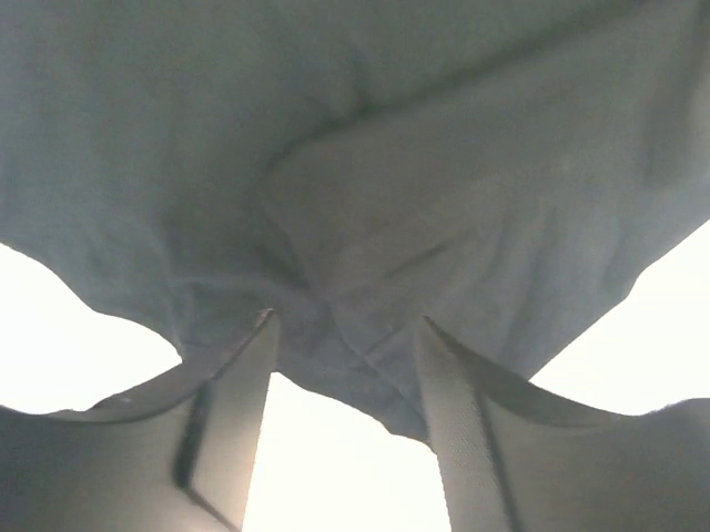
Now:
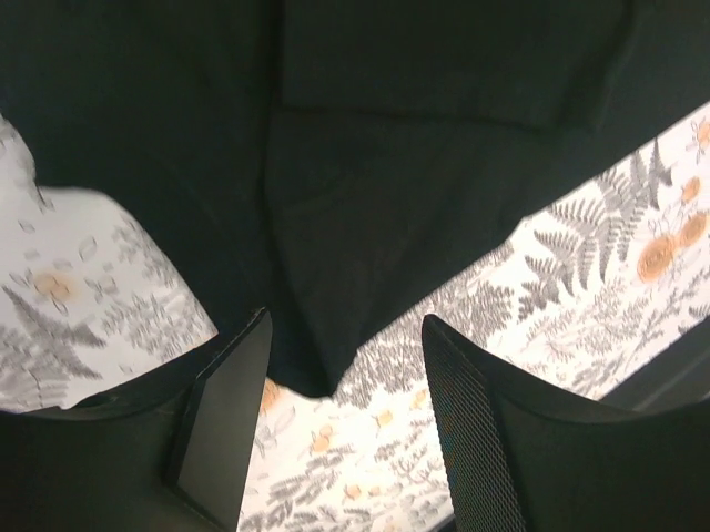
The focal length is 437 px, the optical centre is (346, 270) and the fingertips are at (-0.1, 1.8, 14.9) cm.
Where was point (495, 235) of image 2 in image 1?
[607, 296]
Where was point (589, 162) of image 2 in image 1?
out of view
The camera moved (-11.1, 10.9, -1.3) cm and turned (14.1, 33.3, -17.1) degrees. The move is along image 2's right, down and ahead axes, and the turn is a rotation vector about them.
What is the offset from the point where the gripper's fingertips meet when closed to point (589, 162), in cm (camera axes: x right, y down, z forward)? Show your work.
Match in image 1: out of view, so can't triangulate
Estimated depth ≈ 26.5 cm
Right of the camera ≈ 15.0 cm
Down from the camera ≈ -6.6 cm
From the fingertips = (right, down, depth) − fingertips = (15.0, -6.6, 26.5) − (-0.1, 1.8, 14.9) = (15.1, -8.4, 11.6) cm
Between the fingers? no
